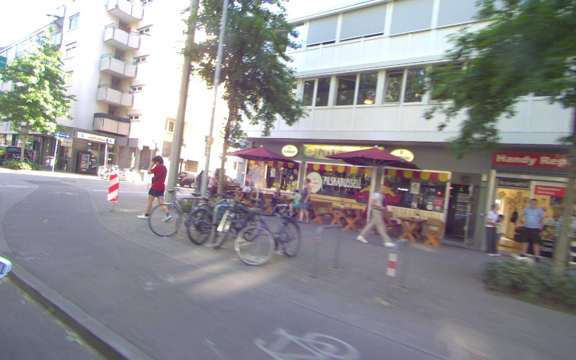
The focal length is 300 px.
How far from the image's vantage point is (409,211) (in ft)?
38.9

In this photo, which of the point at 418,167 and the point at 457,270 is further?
the point at 418,167

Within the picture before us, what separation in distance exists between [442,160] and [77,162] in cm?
2924

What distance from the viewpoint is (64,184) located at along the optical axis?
15081 millimetres

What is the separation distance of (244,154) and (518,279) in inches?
401

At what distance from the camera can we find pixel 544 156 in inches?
367

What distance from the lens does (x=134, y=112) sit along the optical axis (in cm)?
2803

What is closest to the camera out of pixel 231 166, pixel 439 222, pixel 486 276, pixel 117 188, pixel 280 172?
pixel 486 276

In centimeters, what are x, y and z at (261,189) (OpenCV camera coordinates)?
(-149, 6, 1595)

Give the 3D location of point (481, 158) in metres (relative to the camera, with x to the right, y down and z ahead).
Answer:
(6.85, -1.01, 10.57)

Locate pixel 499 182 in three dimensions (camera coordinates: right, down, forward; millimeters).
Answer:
(7282, -174, 10250)

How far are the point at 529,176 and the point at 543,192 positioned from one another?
2.02 feet

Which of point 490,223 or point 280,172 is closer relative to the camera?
point 490,223

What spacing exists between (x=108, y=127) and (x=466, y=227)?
1149 inches

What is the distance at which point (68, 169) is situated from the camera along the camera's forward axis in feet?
89.4

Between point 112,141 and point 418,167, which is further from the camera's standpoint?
point 112,141

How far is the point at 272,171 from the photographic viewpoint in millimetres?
15656

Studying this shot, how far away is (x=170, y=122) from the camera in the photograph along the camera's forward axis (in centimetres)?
3187

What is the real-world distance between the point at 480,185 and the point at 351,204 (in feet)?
16.0

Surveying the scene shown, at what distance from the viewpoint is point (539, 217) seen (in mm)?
9339

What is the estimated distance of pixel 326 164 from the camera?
1395 cm

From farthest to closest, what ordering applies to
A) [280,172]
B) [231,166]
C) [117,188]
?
[231,166], [280,172], [117,188]

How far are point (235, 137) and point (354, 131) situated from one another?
486 centimetres
